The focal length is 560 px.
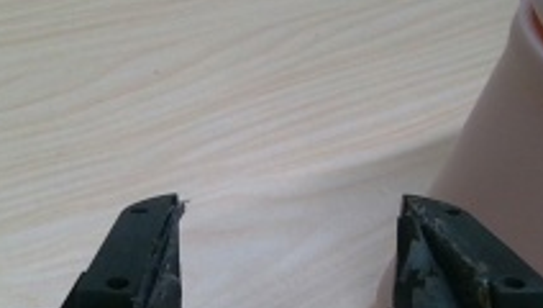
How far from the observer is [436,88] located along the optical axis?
32.2cm

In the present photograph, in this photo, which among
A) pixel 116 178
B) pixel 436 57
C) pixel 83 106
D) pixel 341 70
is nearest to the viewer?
pixel 116 178

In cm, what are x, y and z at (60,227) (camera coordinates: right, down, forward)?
(-8.5, 2.9, 21.8)

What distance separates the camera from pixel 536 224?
0.422 feet

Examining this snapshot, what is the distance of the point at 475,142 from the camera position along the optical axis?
0.466ft

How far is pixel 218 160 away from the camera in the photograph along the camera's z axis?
257mm

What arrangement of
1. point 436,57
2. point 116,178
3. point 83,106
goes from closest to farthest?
point 116,178 → point 83,106 → point 436,57

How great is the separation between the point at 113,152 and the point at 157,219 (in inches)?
6.44

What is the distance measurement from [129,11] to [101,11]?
16 mm

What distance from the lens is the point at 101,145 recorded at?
0.827 ft

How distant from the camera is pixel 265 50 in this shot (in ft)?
1.05

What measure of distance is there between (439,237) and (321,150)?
0.591ft

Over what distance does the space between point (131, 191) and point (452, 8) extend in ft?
0.85

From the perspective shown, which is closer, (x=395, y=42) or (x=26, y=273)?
(x=26, y=273)

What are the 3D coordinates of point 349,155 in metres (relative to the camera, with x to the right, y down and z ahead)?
(0.037, 0.001, 0.272)

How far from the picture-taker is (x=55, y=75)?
0.28 m

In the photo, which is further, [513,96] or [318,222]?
[318,222]

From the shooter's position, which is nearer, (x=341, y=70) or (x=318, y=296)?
(x=318, y=296)

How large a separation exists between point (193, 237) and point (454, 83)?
0.18 m

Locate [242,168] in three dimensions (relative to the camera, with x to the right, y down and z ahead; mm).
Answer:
(-14, 7, 256)

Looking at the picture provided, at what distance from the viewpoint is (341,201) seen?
25.1 cm

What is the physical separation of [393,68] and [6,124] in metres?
0.21

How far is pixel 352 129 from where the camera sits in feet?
0.94
